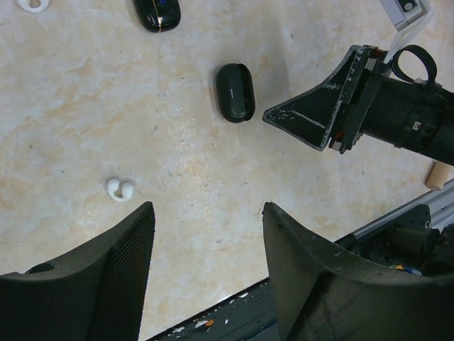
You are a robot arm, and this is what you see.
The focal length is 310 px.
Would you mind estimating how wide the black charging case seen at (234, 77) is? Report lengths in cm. Just about 4.3 centimetres.
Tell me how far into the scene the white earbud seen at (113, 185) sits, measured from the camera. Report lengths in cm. Looks like 31.4 centimetres.
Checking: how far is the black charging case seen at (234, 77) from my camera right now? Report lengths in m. Looks like 0.344 metres.
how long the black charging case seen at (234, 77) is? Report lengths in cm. It comes to about 6.5 centimetres.
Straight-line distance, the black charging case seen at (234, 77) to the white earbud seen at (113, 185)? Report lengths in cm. It comes to 17.6 centimetres.
